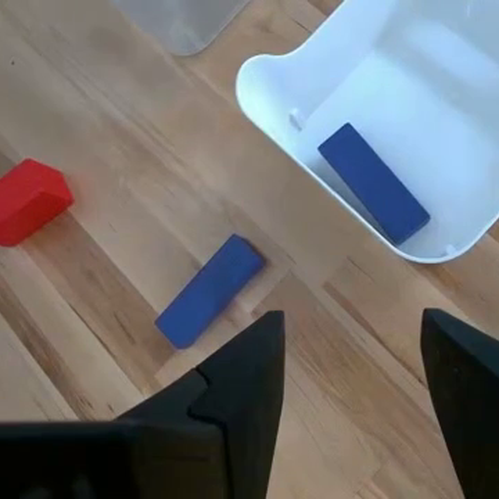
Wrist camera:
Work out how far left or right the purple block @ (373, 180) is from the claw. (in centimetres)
2.3 cm to the right.
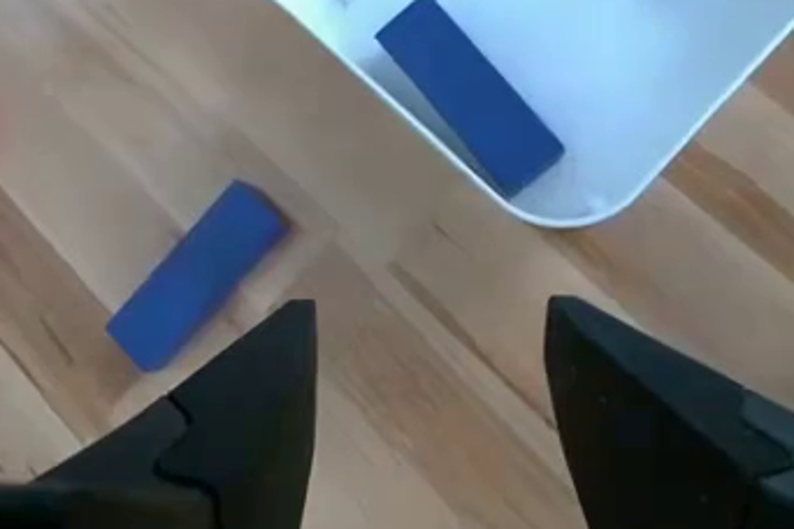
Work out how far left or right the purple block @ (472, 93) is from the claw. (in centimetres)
2.5 cm to the right.
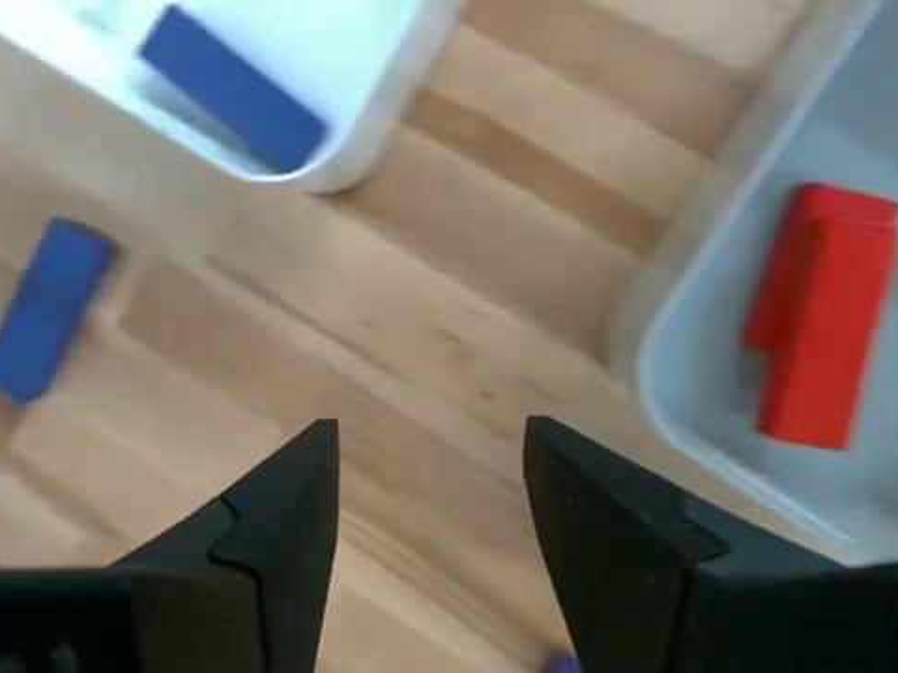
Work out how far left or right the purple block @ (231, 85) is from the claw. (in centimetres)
6.8 cm to the left.
